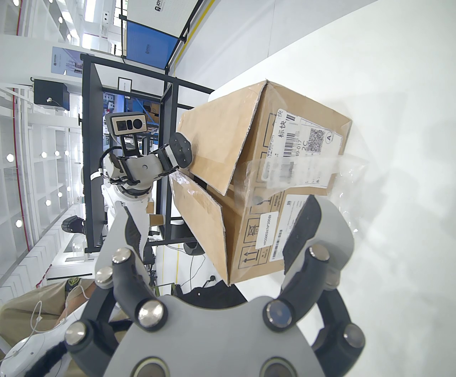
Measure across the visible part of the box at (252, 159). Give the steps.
True span ≈ 23.9 cm
Endpoints: (207, 254), (287, 88)
Apparent span = sqrt((287 - 207)^2 + (254 - 88)^2) = 184 px
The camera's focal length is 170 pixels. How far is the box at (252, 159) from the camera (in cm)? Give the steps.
Distance from the camera = focal length * true span / apparent span = 170 * 23.9 / 184 = 22.1 cm
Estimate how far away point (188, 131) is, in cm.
33.9
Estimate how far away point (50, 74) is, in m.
2.383
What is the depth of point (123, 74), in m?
3.000
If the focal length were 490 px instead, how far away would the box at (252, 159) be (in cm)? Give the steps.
Distance from the camera = focal length * true span / apparent span = 490 * 23.9 / 184 = 63.6 cm
